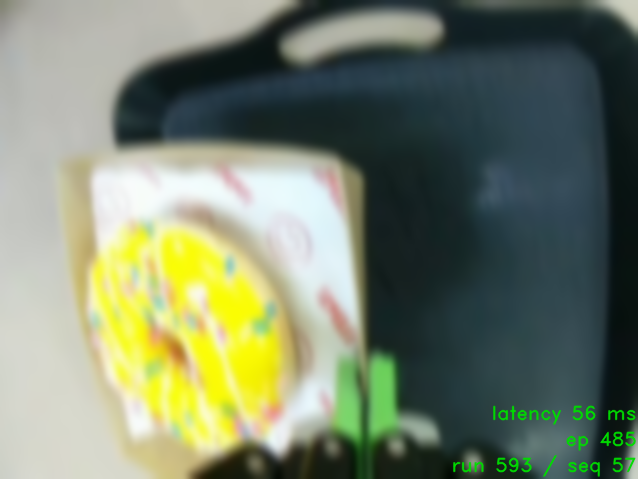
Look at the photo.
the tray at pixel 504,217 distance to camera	10 in
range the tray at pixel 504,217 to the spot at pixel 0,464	22 in
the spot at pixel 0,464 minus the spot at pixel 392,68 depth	7 in
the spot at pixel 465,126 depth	10 in
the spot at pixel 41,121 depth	12 in
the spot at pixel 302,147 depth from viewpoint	10 in
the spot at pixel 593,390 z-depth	10 in
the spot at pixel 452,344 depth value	11 in
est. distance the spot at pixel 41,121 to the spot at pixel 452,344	12 in
